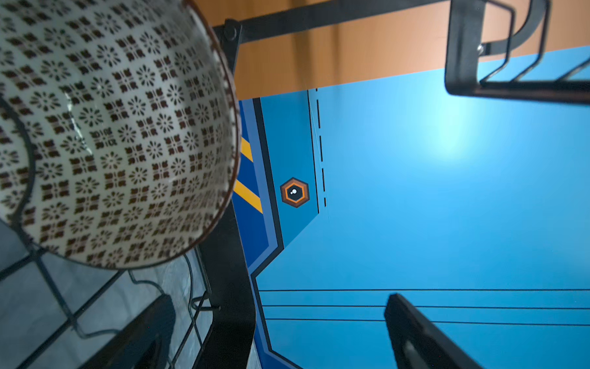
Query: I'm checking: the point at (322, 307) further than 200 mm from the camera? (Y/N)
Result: Y.
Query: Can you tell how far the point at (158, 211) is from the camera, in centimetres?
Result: 11.3 cm.
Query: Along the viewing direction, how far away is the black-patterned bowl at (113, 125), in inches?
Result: 4.8 in.
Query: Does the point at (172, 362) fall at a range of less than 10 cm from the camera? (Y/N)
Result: N.
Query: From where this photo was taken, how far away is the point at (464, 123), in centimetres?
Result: 28.6 cm.
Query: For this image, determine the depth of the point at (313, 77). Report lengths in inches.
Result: 10.9 in.
